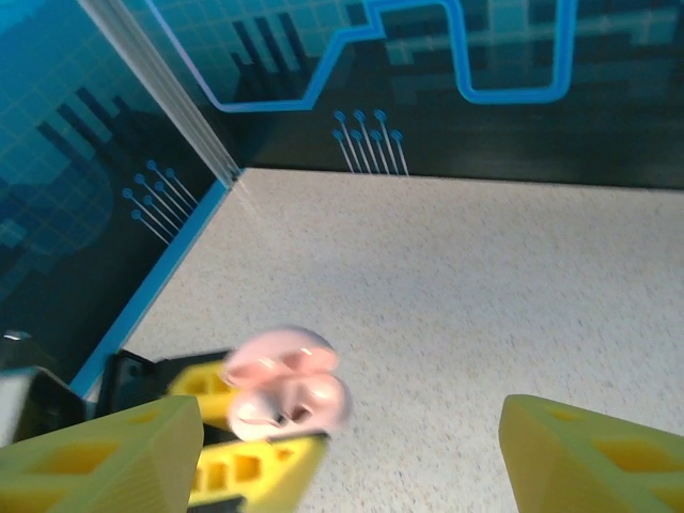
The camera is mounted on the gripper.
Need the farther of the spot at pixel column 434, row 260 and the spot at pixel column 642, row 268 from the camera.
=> the spot at pixel column 434, row 260
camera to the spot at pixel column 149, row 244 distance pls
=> 32.5 in
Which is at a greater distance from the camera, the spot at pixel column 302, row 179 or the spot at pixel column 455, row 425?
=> the spot at pixel column 302, row 179
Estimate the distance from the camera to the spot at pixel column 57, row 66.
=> 25.3 in
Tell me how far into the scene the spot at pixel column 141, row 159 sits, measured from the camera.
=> 30.9 in
